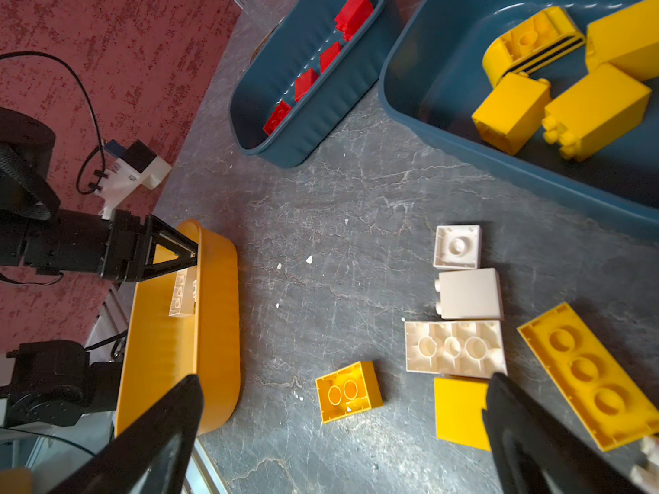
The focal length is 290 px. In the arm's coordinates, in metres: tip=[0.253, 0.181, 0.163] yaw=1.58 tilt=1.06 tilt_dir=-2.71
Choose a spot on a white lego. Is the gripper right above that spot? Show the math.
White lego: at (454, 347)
Where the gripper would land: (450, 384)
Offset right in the picture ≈ 0.003 m
Offset up in the picture ≈ 0.021 m
Picture right, in the arm's axes = (cos(yaw), sin(yaw)) = (cos(1.58), sin(1.58)) = (-0.009, 1.000)
Picture up, in the arm's axes = (-sin(yaw), cos(yaw)) = (-1.000, -0.009)
Move = offset right × picture right + offset up × picture up = 0.003 × (-0.009, 1.000) + 0.021 × (-1.000, -0.009) = (-0.021, 0.003) m
Goal = tip + move = (0.253, 0.181) + (-0.021, 0.003) = (0.232, 0.184) m
Distance to move = √((-0.021)² + 0.003²) = 0.021 m
Lined up (within 0.02 m)? 0.021 ≥ 0.02, so no
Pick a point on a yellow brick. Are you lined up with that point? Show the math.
Yellow brick: at (506, 118)
Where the gripper would land: (450, 384)
Offset right in the picture ≈ 0.070 m
Offset up in the picture ≈ 0.157 m
Picture right, in the arm's axes = (cos(yaw), sin(yaw)) = (cos(1.58), sin(1.58)) = (-0.009, 1.000)
Picture up, in the arm's axes = (-sin(yaw), cos(yaw)) = (-1.000, -0.009)
Move = offset right × picture right + offset up × picture up = 0.070 × (-0.009, 1.000) + 0.157 × (-1.000, -0.009) = (-0.158, 0.069) m
Goal = tip + move = (0.253, 0.181) + (-0.158, 0.069) = (0.095, 0.250) m
Distance to move = √((-0.158)² + 0.069²) = 0.172 m
Lined up (within 0.02 m)? 0.172 ≥ 0.02, so no
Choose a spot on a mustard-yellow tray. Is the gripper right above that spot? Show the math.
Mustard-yellow tray: at (175, 347)
Where the gripper would land: (450, 384)
Offset right in the picture ≈ -0.391 m
Offset up in the picture ≈ 0.045 m
Picture right, in the arm's axes = (cos(yaw), sin(yaw)) = (cos(1.58), sin(1.58)) = (-0.009, 1.000)
Picture up, in the arm's axes = (-sin(yaw), cos(yaw)) = (-1.000, -0.009)
Move = offset right × picture right + offset up × picture up = -0.391 × (-0.009, 1.000) + 0.045 × (-1.000, -0.009) = (-0.041, -0.391) m
Goal = tip + move = (0.253, 0.181) + (-0.041, -0.391) = (0.212, -0.210) m
Distance to move = √((-0.041)² + (-0.391)²) = 0.393 m
Lined up (within 0.02 m)? 0.393 ≥ 0.02, so no
